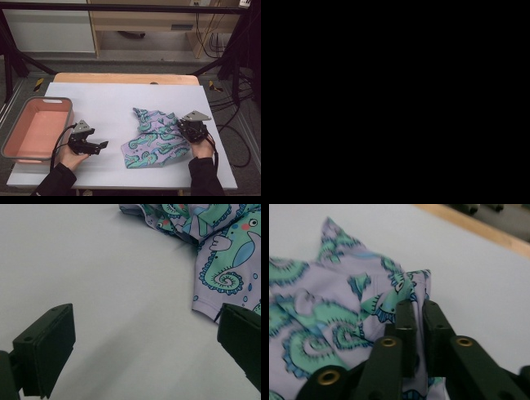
quick q: the point at <55, 351> farther from cam than the cloth located at <240, 256>? -> no
Please determine how far apart the cloth located at <240, 256> and the point at <206, 353> are. Round it. -> 12 cm
What distance separates the point at <239, 383> from the camera? Round it. -> 14 cm
How far is the point at <20, 360> from me, looking through this camera? Round it. -> 6 cm
The point at <231, 229> and the point at <24, 237>: distance? Round it. -> 24 cm
Find which of the point at <24, 237> and the point at <206, 353> lies farther from the camera. -> the point at <24, 237>
Do you think the point at <231, 229> or the point at <142, 387> is closer to the camera? -> the point at <142, 387>
